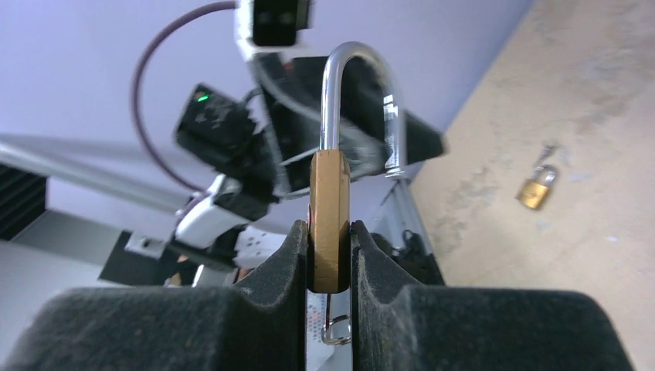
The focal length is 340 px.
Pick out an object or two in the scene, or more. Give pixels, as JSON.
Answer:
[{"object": "wire ring", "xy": [334, 328]}]

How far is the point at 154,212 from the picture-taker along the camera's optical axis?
99.2cm

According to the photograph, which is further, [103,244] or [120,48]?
[103,244]

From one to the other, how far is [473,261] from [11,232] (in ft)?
11.077

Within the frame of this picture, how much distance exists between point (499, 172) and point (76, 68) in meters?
0.811

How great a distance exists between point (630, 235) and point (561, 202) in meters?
0.085

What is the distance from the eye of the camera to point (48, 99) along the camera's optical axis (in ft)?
2.268

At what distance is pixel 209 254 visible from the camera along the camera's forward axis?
0.549 metres

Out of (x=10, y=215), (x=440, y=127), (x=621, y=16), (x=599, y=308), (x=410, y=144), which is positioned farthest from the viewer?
(x=10, y=215)

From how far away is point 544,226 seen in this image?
0.410 metres

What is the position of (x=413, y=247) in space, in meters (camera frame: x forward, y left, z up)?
(0.650, -0.155, -0.110)

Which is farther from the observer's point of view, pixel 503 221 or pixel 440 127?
pixel 440 127

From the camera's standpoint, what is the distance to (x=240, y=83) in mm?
680

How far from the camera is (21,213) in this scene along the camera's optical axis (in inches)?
101.71

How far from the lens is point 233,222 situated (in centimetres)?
43.8

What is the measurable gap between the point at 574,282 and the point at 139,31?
789 mm

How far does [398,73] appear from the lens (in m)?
0.682

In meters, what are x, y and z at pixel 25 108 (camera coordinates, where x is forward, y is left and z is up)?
(0.701, 0.652, 0.174)
